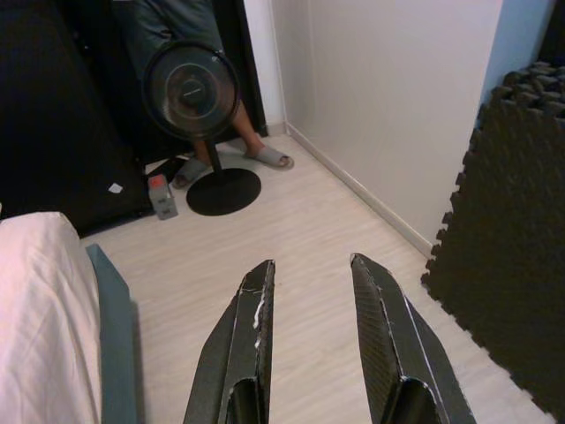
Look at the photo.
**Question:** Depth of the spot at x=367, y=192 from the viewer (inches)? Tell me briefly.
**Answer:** About 51.7 inches.

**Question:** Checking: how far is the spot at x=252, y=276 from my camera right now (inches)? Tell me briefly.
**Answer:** 3.8 inches from the camera.

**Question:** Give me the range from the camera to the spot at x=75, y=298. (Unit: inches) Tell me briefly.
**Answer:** The depth is 25.7 inches.

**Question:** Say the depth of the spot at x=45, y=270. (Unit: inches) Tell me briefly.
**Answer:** Roughly 25.0 inches.

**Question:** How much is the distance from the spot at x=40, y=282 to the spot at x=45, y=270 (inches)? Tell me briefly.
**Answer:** Roughly 1.2 inches.

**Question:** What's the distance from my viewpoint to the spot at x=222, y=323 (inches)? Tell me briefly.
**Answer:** 3.2 inches or so.

